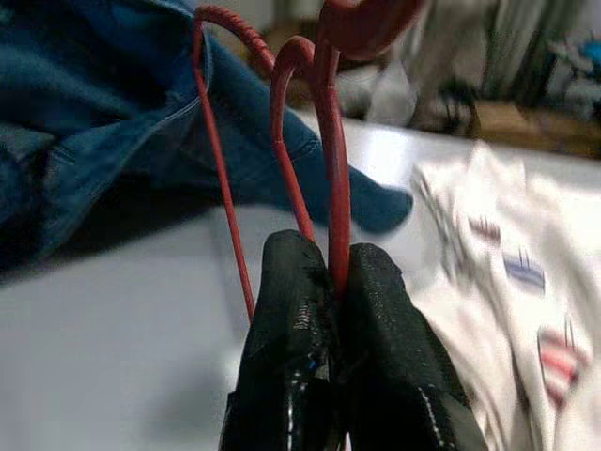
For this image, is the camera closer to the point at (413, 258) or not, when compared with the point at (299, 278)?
No.
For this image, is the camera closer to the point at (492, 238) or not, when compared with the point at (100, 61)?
No.
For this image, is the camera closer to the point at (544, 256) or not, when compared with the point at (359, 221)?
Yes.
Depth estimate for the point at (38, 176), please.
285 millimetres.
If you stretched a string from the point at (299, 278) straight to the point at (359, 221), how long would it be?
335 millimetres.
